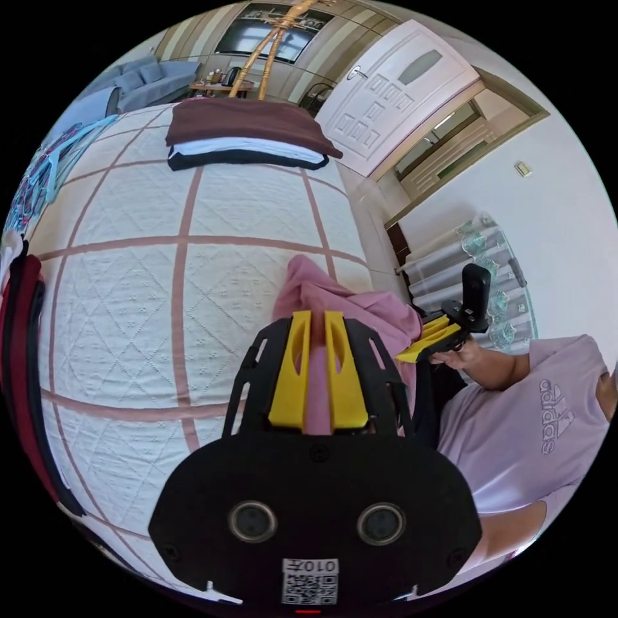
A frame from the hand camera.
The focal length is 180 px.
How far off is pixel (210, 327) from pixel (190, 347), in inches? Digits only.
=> 1.0
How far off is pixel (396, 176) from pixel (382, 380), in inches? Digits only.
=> 144.8
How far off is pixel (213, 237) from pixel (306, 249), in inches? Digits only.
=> 4.7
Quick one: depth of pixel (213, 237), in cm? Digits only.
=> 17.8
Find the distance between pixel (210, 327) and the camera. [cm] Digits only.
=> 15.5
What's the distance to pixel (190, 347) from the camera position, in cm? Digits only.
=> 14.2
